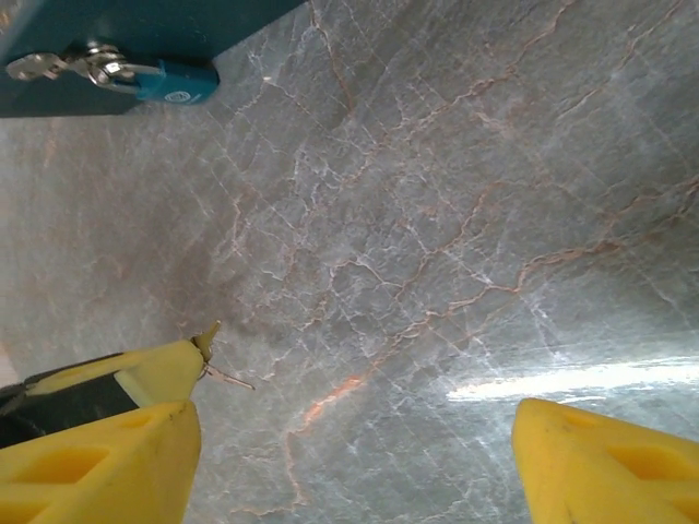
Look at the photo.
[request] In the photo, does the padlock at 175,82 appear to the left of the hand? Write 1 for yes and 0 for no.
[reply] 1
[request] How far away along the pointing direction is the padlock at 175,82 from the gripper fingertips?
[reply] Approximately 112 mm
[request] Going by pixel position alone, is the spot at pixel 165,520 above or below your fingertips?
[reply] Below
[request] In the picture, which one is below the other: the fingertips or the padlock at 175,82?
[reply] The fingertips
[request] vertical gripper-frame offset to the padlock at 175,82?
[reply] Up 62 mm
